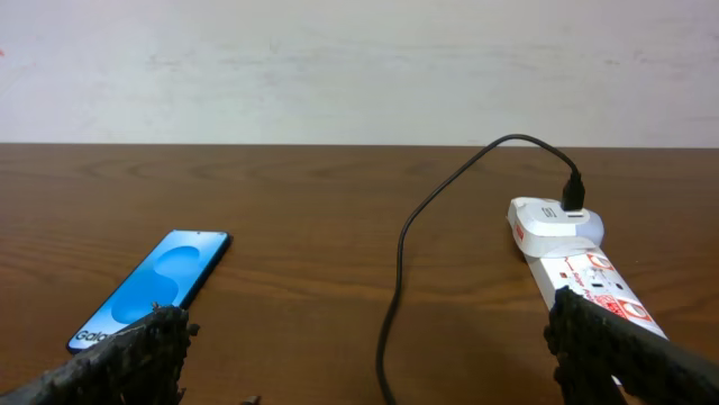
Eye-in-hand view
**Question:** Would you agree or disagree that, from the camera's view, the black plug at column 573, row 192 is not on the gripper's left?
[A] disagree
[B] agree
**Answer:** B

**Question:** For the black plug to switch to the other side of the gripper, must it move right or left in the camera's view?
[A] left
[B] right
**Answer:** A

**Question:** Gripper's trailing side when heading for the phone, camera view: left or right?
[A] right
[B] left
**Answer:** A

